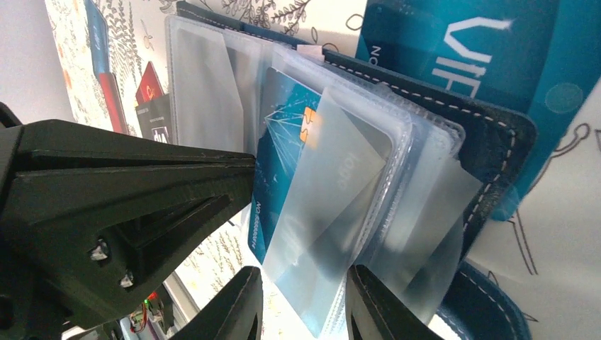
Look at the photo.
Q1. I want a half-size crop that includes the teal VIP card at (507,52). Which half do I discard, right or left?
A1. left

Q2. For a person standing opposite the camera and facing it, which side of the red VIP card at (149,92) is the teal VIP card at (507,52) on from their point of view, right or left?
A2. left

